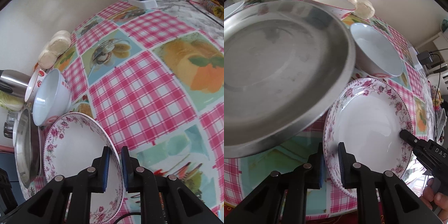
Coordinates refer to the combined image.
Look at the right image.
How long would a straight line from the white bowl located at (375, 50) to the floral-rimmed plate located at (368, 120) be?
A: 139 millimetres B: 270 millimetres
A
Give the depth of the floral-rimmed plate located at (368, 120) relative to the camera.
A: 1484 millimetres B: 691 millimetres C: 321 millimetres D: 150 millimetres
D
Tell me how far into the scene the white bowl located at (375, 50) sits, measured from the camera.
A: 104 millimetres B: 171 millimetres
B
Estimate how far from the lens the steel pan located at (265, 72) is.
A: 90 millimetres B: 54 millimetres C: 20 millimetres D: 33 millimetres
A
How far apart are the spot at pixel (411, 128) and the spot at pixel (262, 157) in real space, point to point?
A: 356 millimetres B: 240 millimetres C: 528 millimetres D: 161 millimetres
B
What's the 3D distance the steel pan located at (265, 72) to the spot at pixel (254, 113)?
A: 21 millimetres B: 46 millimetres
B
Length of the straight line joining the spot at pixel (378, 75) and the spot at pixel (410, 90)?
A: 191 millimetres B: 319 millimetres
A
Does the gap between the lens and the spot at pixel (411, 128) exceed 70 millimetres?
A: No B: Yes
B
